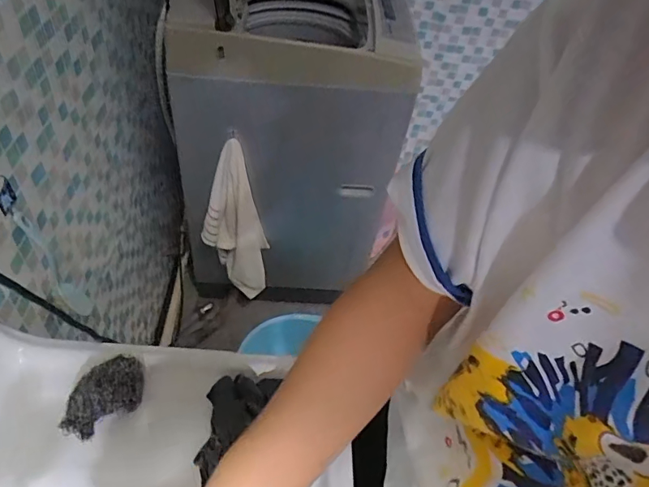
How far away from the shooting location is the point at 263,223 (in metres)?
1.30

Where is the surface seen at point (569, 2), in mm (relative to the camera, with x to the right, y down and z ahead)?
(113, -112, 226)

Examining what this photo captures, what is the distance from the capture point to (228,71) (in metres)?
1.00

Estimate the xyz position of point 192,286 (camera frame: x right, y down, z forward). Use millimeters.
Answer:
(-446, 144, 1566)

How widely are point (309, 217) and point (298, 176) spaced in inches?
7.09

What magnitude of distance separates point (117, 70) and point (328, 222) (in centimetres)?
68.1

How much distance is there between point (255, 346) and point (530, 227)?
3.733ft

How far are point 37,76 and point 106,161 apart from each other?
1.048 ft

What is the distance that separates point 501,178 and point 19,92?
0.68 meters

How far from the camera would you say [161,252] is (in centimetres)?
143.3

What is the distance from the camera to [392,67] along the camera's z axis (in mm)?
1022

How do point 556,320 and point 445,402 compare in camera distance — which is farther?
point 445,402

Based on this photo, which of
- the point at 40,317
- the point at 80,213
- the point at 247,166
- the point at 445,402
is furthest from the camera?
the point at 247,166

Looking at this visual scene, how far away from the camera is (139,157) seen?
1.21 m

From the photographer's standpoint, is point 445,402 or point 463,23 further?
point 463,23

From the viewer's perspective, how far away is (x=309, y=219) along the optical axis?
135.5 cm

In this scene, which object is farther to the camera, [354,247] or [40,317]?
[354,247]

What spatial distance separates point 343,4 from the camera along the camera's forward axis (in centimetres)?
149.5

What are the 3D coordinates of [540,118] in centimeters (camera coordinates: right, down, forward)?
(10.5, -6.1, 23.7)

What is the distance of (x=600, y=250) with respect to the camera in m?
0.23

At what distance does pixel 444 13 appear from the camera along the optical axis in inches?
56.73

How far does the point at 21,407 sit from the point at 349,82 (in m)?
0.83

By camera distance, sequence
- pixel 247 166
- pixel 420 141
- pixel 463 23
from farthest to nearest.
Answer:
pixel 420 141
pixel 463 23
pixel 247 166
